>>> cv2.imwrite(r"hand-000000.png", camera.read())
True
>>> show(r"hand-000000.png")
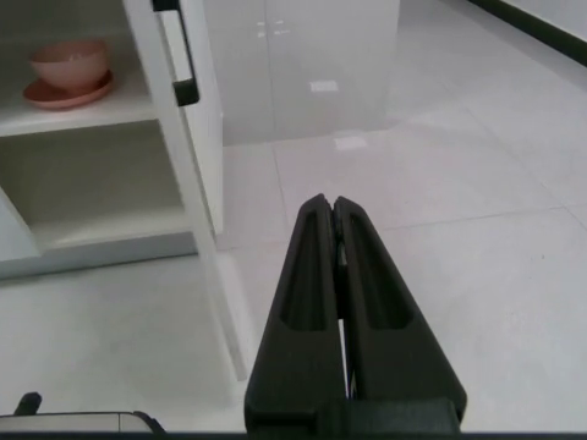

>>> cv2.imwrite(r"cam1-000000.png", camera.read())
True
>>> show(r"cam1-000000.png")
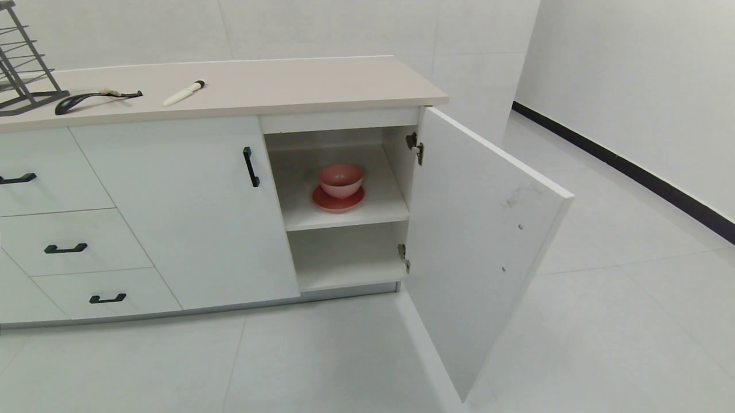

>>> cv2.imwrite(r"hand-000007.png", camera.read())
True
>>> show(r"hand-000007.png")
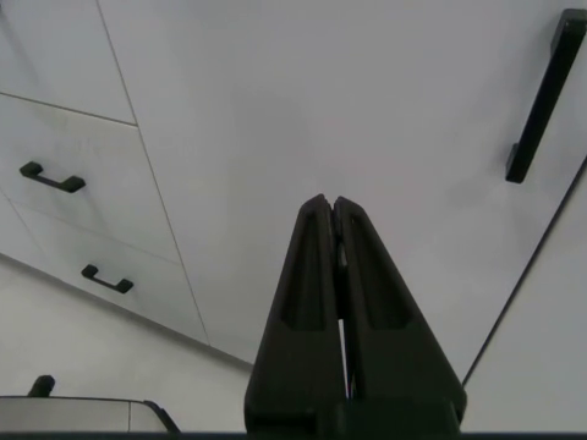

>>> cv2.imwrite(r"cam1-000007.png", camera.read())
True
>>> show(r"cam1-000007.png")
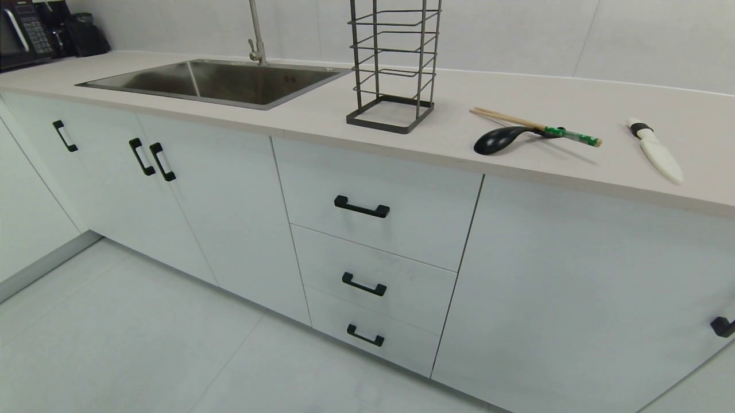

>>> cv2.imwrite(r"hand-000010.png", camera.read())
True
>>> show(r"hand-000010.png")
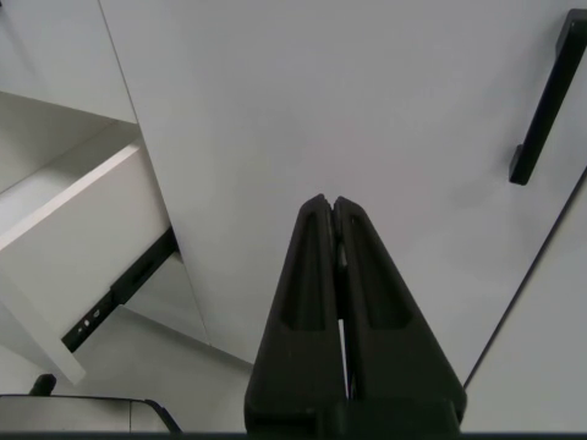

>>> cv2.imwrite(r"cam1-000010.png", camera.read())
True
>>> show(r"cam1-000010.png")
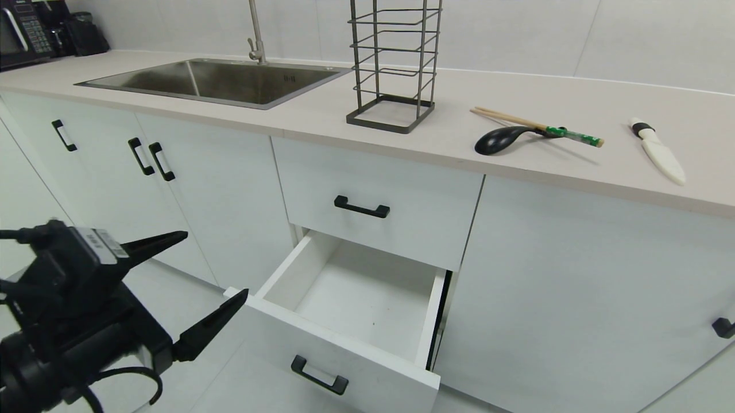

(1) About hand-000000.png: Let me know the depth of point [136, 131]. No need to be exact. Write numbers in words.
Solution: four feet
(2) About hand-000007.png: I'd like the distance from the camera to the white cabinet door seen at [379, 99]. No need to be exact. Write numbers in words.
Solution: one foot
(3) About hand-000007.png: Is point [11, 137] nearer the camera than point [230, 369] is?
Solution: yes
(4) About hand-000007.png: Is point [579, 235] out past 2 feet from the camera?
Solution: no
